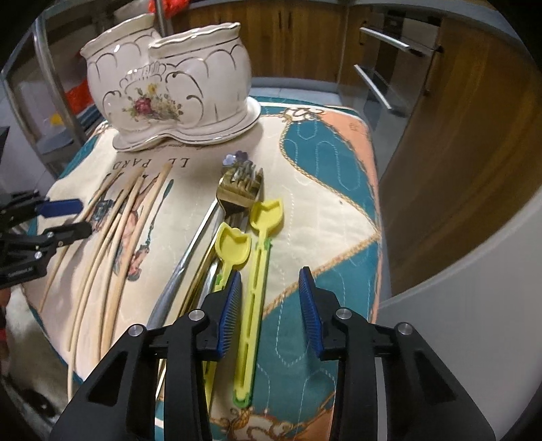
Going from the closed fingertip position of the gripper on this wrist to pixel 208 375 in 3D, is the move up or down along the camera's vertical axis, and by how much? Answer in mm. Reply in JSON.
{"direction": "down", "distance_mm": 51}

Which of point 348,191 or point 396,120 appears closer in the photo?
point 348,191

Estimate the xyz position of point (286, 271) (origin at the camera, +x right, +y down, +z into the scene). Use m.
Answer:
(0.009, 0.030, 0.129)

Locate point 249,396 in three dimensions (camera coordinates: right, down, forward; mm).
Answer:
(-12, 95, 86)

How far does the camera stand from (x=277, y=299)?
0.120 m

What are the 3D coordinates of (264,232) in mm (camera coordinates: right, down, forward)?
(-5, 6, 138)

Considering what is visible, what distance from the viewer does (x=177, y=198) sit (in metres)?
0.164

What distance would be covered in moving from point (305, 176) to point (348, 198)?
0.040 meters

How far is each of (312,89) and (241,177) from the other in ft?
5.165

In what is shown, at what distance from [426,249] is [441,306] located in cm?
22.7

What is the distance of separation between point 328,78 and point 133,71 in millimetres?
1552

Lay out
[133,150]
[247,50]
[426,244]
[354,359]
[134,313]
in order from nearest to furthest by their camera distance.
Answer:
[354,359], [134,313], [133,150], [426,244], [247,50]

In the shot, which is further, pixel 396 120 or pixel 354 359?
pixel 396 120

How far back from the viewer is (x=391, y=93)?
0.507 m

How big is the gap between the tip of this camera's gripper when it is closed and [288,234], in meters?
0.034

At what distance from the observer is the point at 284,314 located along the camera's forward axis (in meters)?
0.115

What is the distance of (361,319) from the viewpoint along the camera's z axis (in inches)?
2.87

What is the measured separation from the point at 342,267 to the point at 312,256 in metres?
0.022

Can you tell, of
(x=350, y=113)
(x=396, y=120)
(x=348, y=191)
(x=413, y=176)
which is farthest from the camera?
(x=396, y=120)

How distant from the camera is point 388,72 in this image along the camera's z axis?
1.628 ft

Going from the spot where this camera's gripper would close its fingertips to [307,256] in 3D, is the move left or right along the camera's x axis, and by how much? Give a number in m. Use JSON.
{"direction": "right", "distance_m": 0.022}

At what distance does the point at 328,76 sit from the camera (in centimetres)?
121.0

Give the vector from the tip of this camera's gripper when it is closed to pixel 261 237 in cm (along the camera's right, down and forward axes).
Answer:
(-0.8, -2.8, 0.7)

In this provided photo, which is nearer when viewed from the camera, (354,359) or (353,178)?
(354,359)

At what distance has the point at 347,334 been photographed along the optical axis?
6.7cm

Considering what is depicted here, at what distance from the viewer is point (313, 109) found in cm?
22.5

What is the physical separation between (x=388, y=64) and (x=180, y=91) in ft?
2.444
